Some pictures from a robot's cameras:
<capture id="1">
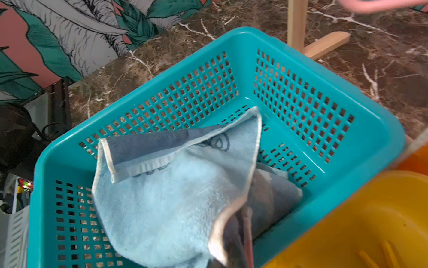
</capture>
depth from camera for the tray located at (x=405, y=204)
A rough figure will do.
Somewhere near 20 centimetres.
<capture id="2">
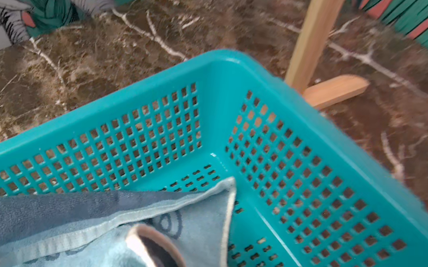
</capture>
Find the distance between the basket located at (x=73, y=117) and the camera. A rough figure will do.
The camera is 22 centimetres from the basket located at (x=73, y=117).
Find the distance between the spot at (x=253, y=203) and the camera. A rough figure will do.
29 centimetres, roughly.
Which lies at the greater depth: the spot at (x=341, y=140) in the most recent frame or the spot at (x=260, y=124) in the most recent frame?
My answer is the spot at (x=260, y=124) in the most recent frame.
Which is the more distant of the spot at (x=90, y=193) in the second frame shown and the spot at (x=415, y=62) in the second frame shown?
I think the spot at (x=415, y=62) in the second frame shown.
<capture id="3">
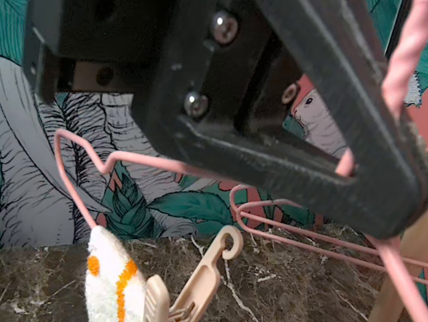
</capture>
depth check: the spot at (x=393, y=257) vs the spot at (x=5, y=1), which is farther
The more distant is the spot at (x=5, y=1).
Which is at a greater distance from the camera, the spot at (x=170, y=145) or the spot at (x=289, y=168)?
That would be the spot at (x=170, y=145).
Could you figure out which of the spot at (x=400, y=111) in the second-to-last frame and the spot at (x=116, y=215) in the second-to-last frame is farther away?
That's the spot at (x=400, y=111) in the second-to-last frame.
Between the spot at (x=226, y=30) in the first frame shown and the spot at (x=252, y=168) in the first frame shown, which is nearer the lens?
The spot at (x=252, y=168) in the first frame shown is closest.
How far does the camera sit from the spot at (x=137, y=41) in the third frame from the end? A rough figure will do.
Somewhere near 63 centimetres.
